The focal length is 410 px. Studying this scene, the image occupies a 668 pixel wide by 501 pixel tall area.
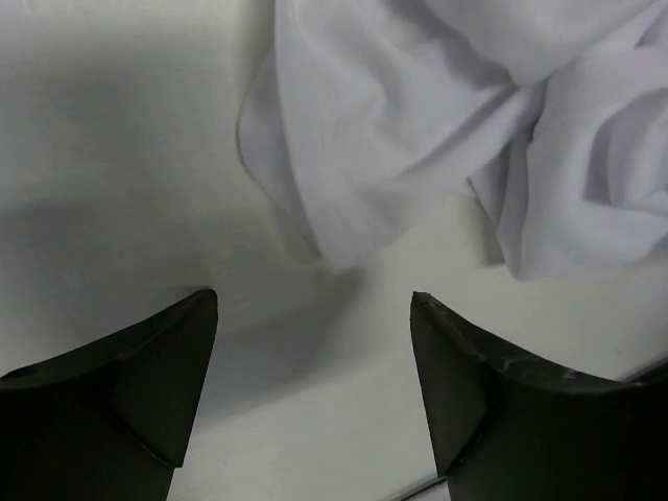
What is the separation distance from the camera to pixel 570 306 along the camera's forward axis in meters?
0.26

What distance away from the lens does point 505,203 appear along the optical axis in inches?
7.13

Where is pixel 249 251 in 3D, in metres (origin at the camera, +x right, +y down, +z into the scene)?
(-0.027, -0.001, 0.148)

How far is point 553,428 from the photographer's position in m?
0.05

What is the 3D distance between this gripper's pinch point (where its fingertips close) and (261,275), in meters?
0.02

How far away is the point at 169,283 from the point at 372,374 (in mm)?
117

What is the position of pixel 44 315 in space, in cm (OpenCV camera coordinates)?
(-8.9, 1.9, 12.8)

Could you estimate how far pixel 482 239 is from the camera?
0.647 ft

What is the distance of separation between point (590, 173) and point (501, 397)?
0.12 metres

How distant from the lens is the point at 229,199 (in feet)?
0.44

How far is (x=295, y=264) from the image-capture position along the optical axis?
0.522 ft

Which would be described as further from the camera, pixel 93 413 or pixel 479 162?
pixel 479 162

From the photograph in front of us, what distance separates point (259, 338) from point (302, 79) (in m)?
0.10

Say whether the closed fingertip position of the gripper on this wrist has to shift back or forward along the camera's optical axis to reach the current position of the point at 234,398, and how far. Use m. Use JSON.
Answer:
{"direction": "forward", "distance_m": 0.030}

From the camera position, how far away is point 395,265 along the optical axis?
18.1 cm

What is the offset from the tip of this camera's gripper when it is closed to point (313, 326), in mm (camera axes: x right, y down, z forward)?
(0, 14, 29)

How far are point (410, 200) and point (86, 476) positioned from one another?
0.447ft

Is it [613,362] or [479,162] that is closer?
[479,162]

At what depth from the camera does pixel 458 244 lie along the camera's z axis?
0.630ft

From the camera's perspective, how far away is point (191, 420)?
0.12 meters

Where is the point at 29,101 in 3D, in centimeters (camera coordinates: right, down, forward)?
(-7.4, -3.8, 10.1)

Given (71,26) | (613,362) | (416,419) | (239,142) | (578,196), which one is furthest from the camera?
(613,362)

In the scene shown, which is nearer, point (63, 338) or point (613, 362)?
point (63, 338)

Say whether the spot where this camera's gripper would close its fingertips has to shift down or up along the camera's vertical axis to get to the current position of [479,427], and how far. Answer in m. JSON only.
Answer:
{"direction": "down", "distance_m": 0.018}

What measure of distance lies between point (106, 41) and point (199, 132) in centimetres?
3.1

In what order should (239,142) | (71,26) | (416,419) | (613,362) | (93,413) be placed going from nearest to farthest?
(93,413)
(71,26)
(239,142)
(416,419)
(613,362)

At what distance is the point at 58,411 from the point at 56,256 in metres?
0.07
